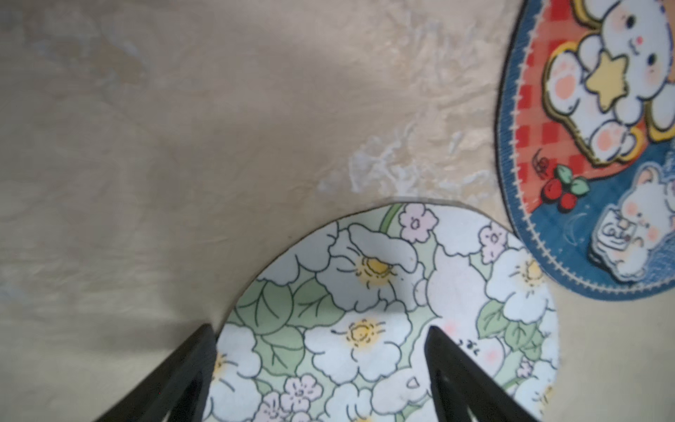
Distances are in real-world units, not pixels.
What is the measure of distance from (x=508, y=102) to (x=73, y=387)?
7.06 inches

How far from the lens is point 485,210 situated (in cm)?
9.3

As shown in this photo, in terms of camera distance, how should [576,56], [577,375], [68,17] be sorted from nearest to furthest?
1. [68,17]
2. [576,56]
3. [577,375]

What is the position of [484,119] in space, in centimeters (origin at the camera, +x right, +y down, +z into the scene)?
(5.6, -2.9, 8.5)

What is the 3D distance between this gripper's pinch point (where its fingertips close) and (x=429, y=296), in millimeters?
43

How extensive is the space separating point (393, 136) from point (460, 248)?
0.050 meters

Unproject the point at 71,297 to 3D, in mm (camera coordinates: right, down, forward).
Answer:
(-84, 28, 76)

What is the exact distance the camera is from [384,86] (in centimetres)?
7.8

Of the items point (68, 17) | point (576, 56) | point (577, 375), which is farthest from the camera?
point (577, 375)

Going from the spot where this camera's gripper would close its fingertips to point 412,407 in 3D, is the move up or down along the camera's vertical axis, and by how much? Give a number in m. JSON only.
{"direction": "down", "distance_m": 0.032}

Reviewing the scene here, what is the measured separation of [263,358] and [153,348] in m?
0.038

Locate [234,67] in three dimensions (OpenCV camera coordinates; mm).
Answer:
(-29, -39, 71)

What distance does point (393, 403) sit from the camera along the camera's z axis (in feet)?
0.330

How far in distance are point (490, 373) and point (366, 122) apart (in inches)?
4.82

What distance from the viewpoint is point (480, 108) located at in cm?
8.4

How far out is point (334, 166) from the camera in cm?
8.1

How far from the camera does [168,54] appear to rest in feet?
0.222

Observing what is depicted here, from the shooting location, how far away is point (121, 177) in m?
0.072

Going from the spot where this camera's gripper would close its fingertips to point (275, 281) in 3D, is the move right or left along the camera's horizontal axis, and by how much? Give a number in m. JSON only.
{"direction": "left", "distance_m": 0.020}

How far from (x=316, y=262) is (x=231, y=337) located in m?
0.040

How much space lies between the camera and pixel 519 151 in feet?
0.290

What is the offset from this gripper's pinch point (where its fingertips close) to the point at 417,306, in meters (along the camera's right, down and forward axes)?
(0.035, -0.012, 0.000)

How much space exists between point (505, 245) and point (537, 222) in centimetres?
1.6

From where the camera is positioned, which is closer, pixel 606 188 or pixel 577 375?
pixel 606 188

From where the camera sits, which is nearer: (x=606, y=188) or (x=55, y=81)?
(x=55, y=81)

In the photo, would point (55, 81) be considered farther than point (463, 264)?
No

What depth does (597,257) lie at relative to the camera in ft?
0.343
